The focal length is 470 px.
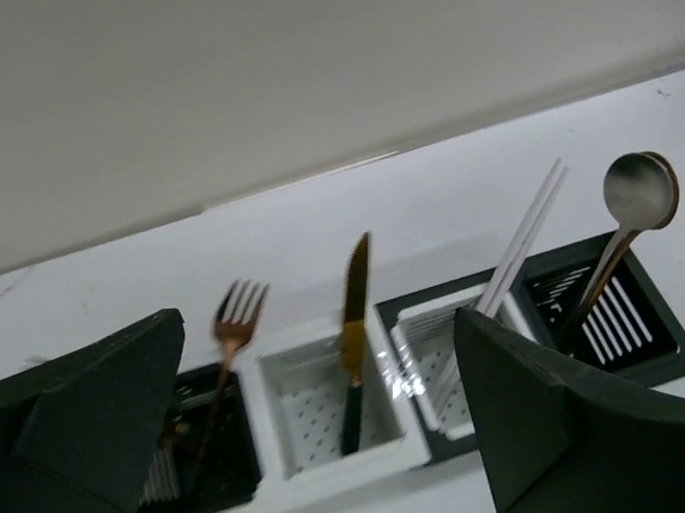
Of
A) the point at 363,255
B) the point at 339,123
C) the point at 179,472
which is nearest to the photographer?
the point at 363,255

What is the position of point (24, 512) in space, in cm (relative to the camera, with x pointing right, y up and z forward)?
(-5.2, -4.2, 7.4)

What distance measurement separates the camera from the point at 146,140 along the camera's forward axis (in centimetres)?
39.1

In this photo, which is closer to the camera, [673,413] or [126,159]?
[673,413]

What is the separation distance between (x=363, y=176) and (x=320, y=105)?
0.106m

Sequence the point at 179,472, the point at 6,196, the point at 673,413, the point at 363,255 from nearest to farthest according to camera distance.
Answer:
the point at 673,413 → the point at 363,255 → the point at 179,472 → the point at 6,196

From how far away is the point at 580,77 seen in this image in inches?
21.67

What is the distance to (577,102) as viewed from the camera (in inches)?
22.11

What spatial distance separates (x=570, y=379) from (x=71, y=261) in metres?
0.504

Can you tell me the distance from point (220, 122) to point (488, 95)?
0.292 metres

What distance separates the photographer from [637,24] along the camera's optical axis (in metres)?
0.504

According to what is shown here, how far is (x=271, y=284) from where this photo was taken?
0.462m

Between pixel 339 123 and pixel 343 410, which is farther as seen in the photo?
pixel 339 123

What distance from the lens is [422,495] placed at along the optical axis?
378mm

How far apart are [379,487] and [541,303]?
198mm

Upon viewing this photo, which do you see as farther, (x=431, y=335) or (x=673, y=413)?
(x=431, y=335)

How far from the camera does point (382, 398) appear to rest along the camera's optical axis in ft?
1.007

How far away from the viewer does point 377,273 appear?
465 mm

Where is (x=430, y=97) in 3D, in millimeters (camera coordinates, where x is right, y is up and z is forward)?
(90, 162, 483)

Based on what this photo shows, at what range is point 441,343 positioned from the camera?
0.397 m

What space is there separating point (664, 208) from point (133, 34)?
358 millimetres

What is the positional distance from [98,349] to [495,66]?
18.81 inches

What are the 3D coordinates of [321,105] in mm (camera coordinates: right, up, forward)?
(-19, 139, 433)
